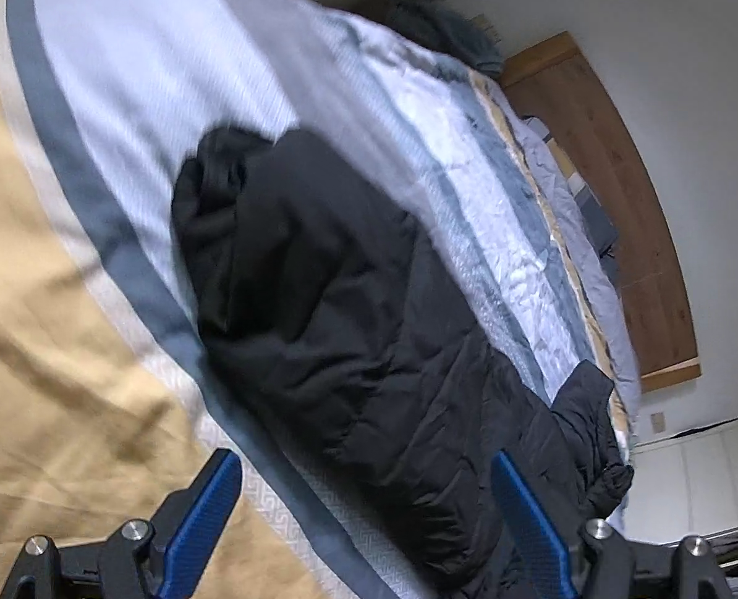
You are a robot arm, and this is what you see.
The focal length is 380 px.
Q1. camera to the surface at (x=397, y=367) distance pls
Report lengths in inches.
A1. About 7 in.

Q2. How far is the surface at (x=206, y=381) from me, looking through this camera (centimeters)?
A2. Estimated at 16 cm.

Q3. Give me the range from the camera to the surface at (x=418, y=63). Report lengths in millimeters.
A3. Around 626 mm.

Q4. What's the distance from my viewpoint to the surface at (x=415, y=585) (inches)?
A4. It's about 8 in away.

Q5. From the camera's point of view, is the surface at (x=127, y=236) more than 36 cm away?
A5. no

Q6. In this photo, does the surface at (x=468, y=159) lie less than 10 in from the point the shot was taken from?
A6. no

